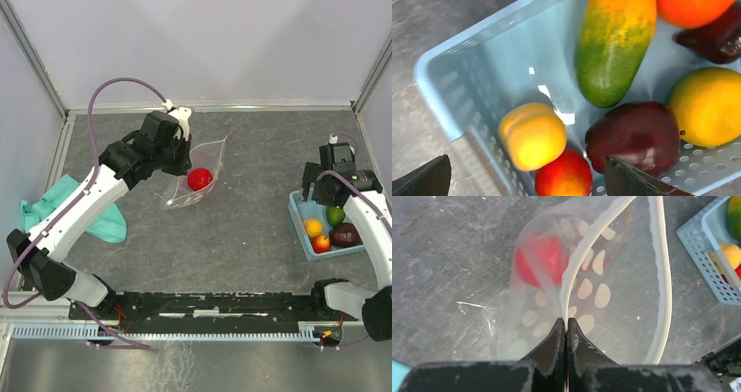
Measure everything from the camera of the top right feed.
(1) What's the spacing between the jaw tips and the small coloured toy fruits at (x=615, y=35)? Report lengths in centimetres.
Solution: Around 13.3 centimeters, I'd say.
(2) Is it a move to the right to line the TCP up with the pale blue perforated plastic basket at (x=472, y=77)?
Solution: no
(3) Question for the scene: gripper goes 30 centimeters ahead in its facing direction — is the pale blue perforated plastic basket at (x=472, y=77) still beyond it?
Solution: no
